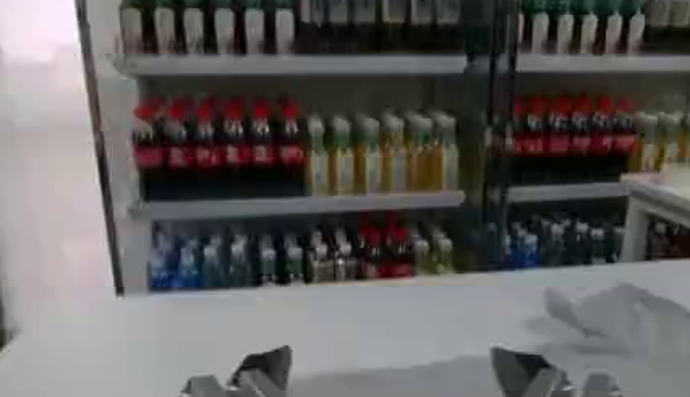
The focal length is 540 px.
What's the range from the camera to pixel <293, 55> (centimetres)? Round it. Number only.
138
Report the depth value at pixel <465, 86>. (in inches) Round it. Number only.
58
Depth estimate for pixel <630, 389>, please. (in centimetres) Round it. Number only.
47
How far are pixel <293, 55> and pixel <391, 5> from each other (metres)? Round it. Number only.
0.29
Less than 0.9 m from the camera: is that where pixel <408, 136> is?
No
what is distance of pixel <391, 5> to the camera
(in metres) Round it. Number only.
1.41
